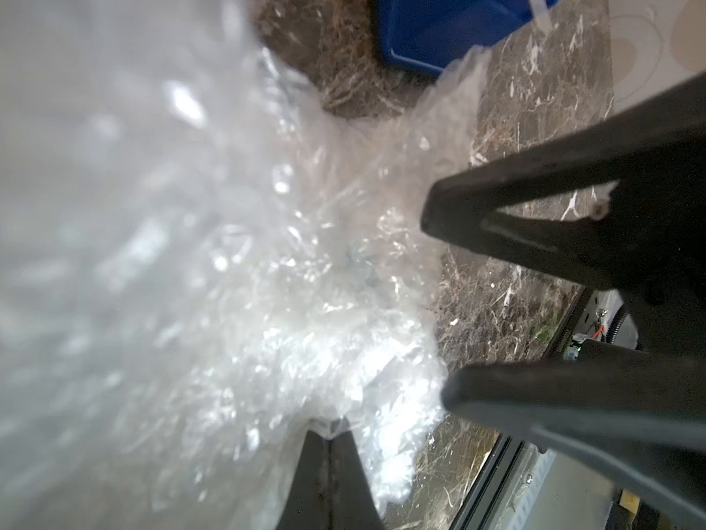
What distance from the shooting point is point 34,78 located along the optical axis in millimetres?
78

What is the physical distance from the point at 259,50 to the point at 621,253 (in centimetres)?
14.6

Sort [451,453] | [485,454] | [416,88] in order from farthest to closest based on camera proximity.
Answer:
[485,454], [451,453], [416,88]

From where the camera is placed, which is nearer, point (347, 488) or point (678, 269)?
point (347, 488)

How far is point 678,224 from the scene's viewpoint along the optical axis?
0.086m

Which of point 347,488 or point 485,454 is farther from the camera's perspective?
point 485,454

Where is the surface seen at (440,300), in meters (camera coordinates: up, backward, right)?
(-0.023, -0.215, 0.060)

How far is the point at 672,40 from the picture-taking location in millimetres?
404

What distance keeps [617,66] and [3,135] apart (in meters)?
0.632

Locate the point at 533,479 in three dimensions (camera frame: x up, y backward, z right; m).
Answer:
(-0.222, -0.346, 0.197)

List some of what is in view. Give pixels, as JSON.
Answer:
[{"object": "bubble wrap", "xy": [274, 276]}]

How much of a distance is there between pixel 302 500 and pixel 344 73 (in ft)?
0.526

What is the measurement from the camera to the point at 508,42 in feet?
0.791

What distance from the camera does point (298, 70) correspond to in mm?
132

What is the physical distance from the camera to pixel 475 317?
0.246m

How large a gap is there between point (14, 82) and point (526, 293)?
35.4 centimetres

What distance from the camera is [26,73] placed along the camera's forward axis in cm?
7.7

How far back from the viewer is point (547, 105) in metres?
0.294
